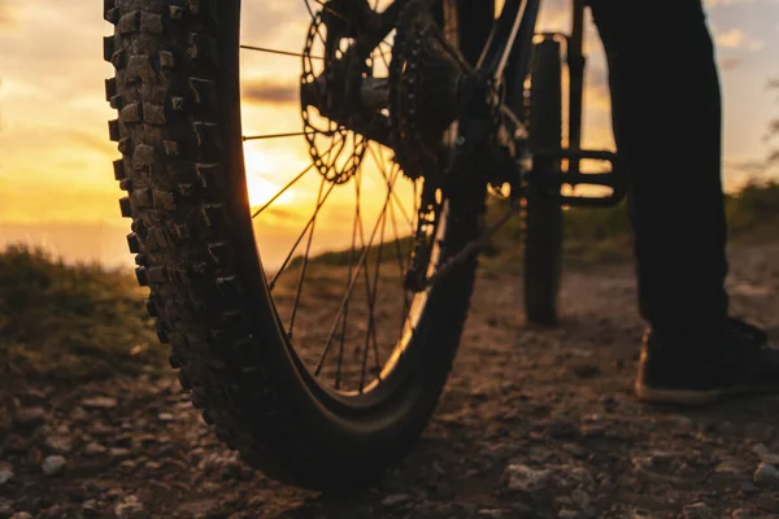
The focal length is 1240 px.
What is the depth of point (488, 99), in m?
1.362
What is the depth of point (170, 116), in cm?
101.0
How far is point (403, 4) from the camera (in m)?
1.283
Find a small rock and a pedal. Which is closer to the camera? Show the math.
Small rock: at (526, 478), depth ≈ 126.1 cm
Pedal: at (578, 177), depth ≈ 148.9 cm
Depths: 126.1 < 148.9
Closer: small rock
